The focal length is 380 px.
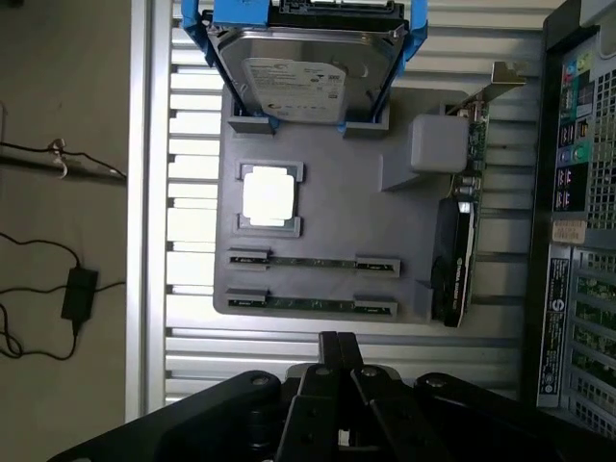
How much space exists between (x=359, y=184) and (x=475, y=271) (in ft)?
0.429

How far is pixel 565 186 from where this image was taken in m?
0.303

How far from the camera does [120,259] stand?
1.179 metres

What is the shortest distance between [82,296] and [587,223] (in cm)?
129.0

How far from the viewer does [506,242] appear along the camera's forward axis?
336mm

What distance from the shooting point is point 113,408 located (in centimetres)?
120.7

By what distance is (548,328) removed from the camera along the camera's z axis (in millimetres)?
323

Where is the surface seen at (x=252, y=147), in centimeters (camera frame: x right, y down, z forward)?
(-4.8, -7.7, 33.4)

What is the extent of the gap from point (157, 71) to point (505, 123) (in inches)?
12.42

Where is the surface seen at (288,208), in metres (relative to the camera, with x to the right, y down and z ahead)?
(-0.016, -0.023, 0.322)

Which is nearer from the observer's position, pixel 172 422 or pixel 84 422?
pixel 172 422

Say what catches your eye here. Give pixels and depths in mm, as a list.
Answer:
- gray tray (326, 221): 335 mm
- card (456, 259): 264 mm
- drive (302, 67): 219 mm
- shiny white chip (267, 196): 322 mm
- ram (311, 304): 338 mm

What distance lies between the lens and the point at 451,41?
1.087 ft

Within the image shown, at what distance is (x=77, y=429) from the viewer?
3.990ft

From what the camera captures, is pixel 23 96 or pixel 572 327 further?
pixel 23 96

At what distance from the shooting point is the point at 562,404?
0.321 meters

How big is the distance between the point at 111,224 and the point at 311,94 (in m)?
1.104

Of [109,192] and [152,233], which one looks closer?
[152,233]
